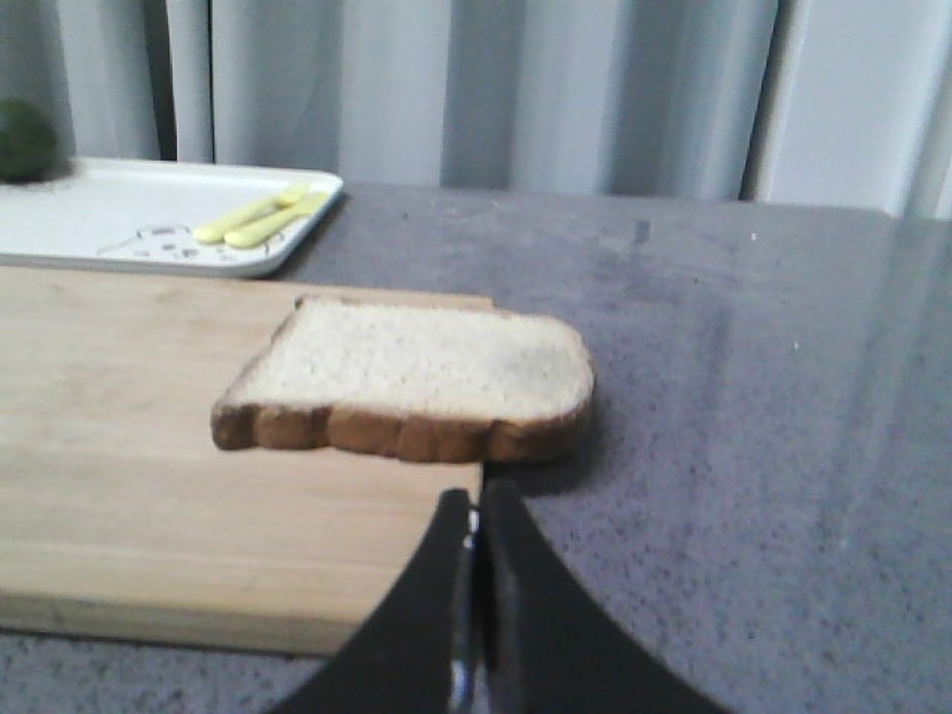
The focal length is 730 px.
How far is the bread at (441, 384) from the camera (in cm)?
28.2
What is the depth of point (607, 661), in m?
0.067
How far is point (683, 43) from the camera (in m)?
0.697
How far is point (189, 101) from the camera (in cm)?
71.0
